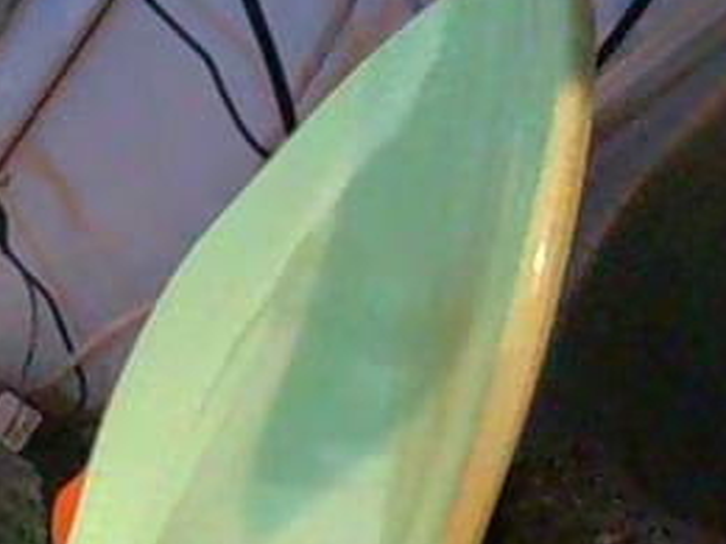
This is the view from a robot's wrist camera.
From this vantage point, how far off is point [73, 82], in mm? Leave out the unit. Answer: 599
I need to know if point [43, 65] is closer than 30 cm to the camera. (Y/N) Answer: N.
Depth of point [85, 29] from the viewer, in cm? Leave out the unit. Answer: 57.5
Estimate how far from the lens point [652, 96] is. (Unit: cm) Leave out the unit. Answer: 44.6
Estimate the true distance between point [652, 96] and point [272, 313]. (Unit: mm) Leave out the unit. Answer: 250
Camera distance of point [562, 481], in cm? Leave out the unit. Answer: 9.0
